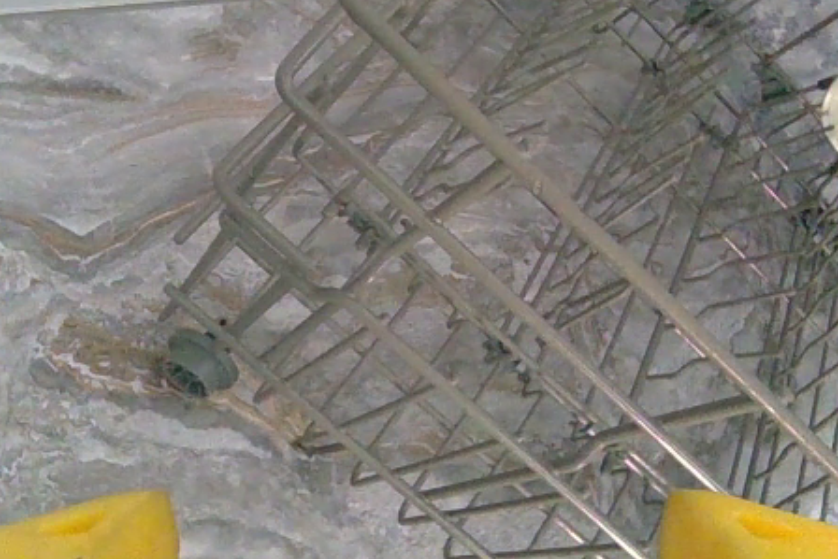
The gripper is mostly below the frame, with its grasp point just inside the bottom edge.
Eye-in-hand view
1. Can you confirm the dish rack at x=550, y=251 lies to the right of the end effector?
Yep.
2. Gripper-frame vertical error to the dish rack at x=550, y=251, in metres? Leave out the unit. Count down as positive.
0.142
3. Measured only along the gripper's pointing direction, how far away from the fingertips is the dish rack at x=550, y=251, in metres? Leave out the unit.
0.390
